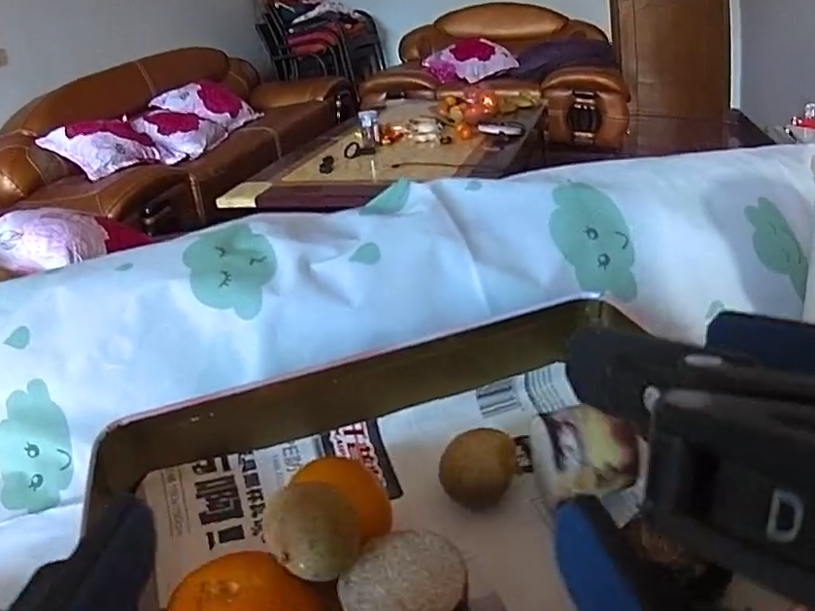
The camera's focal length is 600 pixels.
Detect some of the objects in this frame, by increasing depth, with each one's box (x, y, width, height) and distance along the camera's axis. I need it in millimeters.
1. small brown-green fruit: [263, 482, 97, 100], 146 mm
2. orange tangerine: [290, 456, 103, 87], 175 mm
3. small brown-green fruit: [438, 428, 80, 82], 194 mm
4. brown leather sofa: [360, 2, 270, 148], 2853 mm

